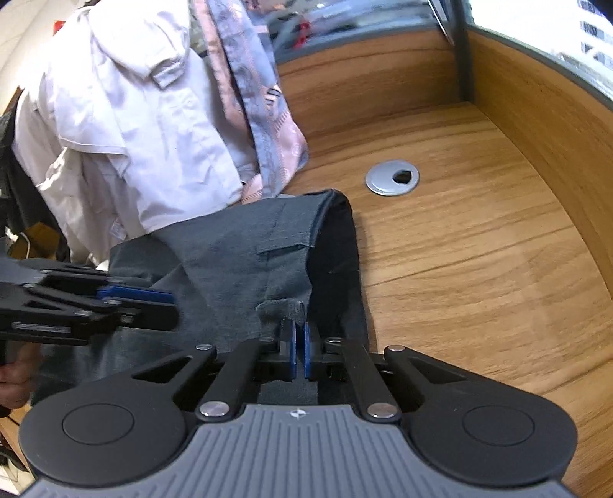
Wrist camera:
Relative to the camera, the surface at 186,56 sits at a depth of 25.6 centimeters.
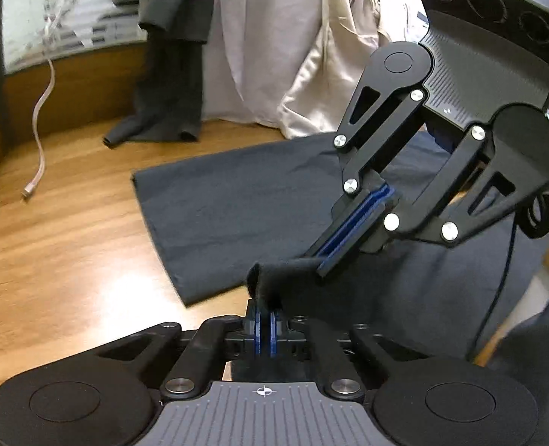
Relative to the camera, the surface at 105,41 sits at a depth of 31.4 centimeters.
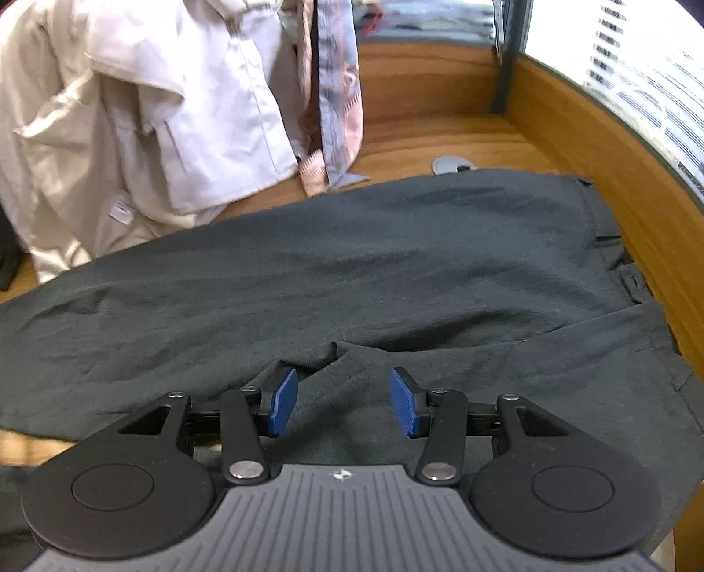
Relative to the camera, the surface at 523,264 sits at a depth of 25.6 centimeters.
